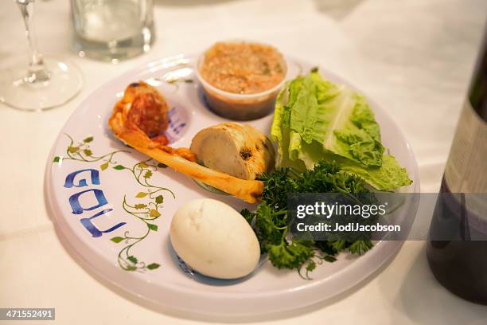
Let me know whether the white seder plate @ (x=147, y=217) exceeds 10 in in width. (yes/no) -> no
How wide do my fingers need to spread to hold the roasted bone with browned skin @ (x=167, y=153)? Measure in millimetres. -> 34 mm
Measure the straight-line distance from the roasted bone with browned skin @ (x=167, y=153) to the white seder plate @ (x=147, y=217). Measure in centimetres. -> 5.7 cm
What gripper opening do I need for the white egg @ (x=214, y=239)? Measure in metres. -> 0.042 m
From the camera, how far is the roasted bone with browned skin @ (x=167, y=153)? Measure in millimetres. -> 581 mm
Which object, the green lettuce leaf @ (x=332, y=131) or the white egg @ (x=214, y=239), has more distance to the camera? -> the green lettuce leaf
